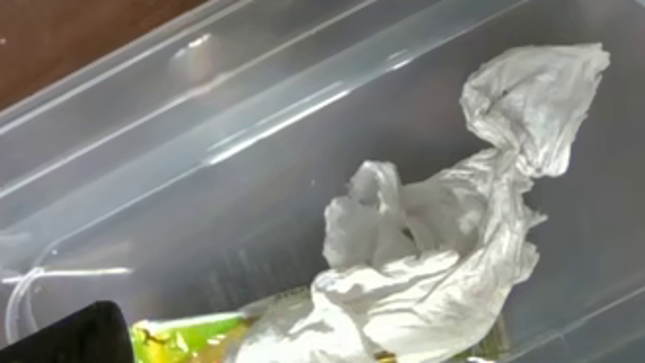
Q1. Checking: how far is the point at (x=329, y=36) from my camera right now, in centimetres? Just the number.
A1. 19.5

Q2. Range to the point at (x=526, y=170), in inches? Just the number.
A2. 8.2

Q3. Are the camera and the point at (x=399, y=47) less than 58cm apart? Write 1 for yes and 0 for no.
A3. 1

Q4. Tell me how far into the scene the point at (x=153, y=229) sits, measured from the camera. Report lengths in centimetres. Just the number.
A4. 26.8

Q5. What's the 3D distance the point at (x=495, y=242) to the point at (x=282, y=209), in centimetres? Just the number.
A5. 9.2

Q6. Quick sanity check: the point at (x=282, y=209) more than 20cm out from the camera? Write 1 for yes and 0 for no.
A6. 1

